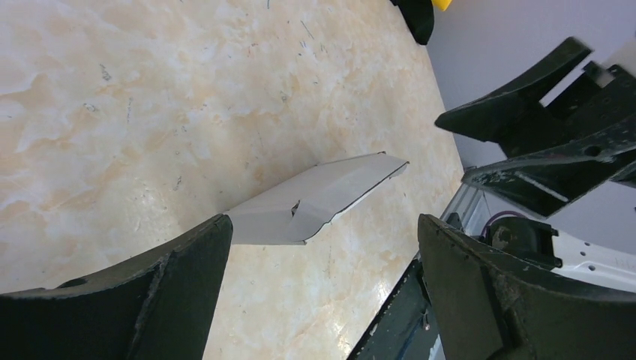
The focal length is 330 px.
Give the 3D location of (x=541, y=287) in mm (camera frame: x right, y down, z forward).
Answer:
(47, 23, 68)

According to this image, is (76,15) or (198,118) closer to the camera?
(76,15)

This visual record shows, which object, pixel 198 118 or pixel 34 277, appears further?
pixel 198 118

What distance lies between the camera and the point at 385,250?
41.3 centimetres

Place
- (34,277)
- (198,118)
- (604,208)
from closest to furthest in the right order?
1. (34,277)
2. (198,118)
3. (604,208)

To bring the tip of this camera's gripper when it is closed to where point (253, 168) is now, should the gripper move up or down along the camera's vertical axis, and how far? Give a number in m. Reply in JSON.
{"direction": "up", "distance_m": 0.029}

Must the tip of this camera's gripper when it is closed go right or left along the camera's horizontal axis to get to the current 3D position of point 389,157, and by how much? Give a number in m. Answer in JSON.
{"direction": "right", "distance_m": 0.056}

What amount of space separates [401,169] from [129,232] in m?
0.202

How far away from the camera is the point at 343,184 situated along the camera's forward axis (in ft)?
0.748

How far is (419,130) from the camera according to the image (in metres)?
0.557

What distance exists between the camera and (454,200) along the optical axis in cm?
63.1

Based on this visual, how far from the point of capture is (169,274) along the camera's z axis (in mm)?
91

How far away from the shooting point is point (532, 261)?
41.2 centimetres

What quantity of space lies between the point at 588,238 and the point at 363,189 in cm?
69.5

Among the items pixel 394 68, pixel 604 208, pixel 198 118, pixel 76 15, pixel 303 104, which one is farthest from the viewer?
pixel 604 208

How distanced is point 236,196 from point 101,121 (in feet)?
0.343

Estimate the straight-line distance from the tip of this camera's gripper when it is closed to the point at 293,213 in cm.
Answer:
5.2

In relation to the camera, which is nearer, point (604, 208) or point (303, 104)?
point (303, 104)

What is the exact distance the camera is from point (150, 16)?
0.231 m

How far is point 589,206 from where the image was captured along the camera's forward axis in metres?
0.648

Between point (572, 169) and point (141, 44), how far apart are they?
0.319 m

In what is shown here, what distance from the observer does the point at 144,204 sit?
208mm

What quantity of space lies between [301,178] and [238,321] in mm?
125

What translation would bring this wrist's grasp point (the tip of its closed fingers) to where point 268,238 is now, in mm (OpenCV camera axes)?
(-35, 17, 55)

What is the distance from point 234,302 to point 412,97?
0.450 meters

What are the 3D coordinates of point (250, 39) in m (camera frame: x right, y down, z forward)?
(-0.068, -0.130, 0.299)

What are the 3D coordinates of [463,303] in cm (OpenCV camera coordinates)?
(4.3, 3.8, 9.9)
